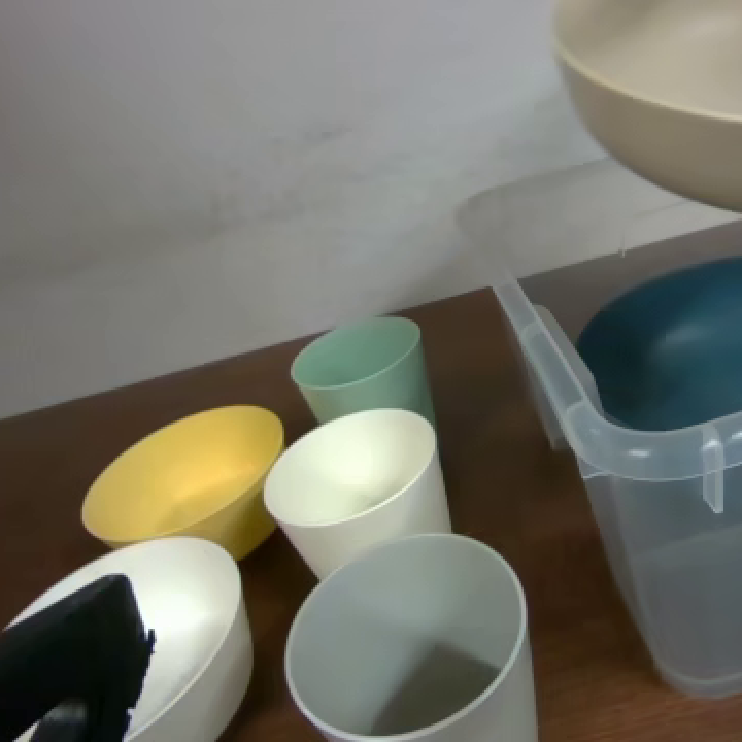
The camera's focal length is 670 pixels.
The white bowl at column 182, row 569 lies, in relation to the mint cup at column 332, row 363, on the left side of it in the image.
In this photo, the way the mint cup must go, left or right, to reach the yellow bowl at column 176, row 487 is left.
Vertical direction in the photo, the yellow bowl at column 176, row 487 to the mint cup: up.
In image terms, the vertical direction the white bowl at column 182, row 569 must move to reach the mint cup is up.
